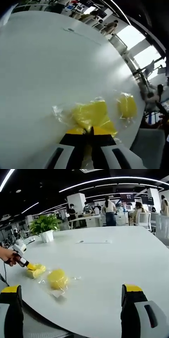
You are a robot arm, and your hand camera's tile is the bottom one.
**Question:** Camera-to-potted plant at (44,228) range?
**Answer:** 813 millimetres

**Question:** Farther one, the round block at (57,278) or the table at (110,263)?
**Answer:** the table

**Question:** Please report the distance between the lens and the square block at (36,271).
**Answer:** 354 millimetres

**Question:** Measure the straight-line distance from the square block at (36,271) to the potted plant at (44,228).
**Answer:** 620 millimetres

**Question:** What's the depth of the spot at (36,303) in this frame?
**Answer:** 217 millimetres

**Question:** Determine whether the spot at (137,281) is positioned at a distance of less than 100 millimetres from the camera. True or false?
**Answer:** false

